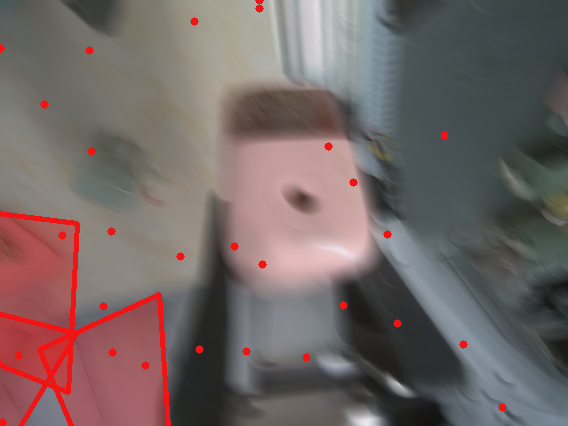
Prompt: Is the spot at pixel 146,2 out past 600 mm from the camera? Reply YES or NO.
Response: NO.

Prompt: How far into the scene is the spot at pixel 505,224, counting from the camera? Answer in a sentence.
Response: In this image, the depth of the spot at pixel 505,224 is roughly 710 mm.

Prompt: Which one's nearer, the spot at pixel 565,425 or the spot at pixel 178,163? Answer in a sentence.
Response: Of the two, the spot at pixel 565,425 and the spot at pixel 178,163, the one nearest the camera is the spot at pixel 565,425.

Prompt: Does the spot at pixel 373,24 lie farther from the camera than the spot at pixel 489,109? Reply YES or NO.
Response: NO.

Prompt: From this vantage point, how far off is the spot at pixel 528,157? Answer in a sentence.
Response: The photo places the spot at pixel 528,157 at a depth of 530 mm.

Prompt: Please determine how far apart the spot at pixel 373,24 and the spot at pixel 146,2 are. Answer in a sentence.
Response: distance from the spot at pixel 373,24 to the spot at pixel 146,2 is roughly 283 mm

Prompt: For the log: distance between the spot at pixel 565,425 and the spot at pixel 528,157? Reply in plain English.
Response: Straight-line distance, the spot at pixel 565,425 to the spot at pixel 528,157: 404 mm.

